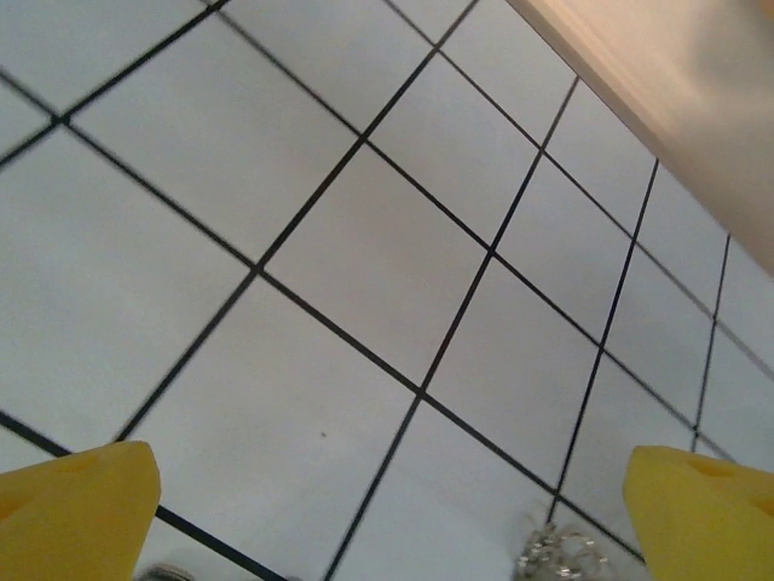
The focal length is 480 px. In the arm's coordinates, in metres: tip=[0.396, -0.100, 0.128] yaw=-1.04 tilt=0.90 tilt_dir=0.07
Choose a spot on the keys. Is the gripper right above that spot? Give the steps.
Keys: at (550, 559)
Going straight down, the gripper lands at: (244, 458)
Offset right in the image ~ 0.160 m
Offset up in the image ~ -0.051 m
Image right, in the arm's axes = (cos(yaw), sin(yaw)) = (cos(-1.04), sin(-1.04)) = (0.506, -0.862)
Image up, in the arm's axes = (-sin(yaw), cos(yaw)) = (0.862, 0.506)
Move = offset right * image right + offset up * image up = 0.160 * (0.506, -0.862) + (-0.051) * (0.862, 0.506) = (0.037, -0.164) m
New position = tip + move = (0.396, -0.100) + (0.037, -0.164) = (0.433, -0.264) m
Distance to move = sqrt(0.037**2 + (-0.164)**2) = 0.168 m
Lined up (within 0.02 m)? 0.168 >= 0.02, so no
